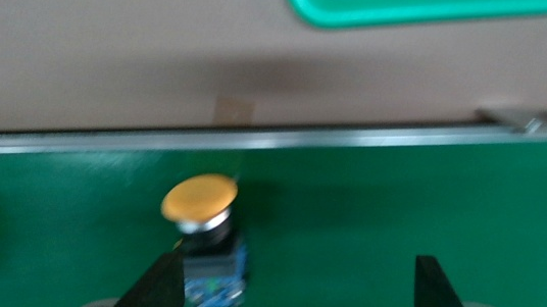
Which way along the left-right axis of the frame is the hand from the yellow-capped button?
Right.
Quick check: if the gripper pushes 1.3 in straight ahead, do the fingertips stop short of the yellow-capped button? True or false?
True.
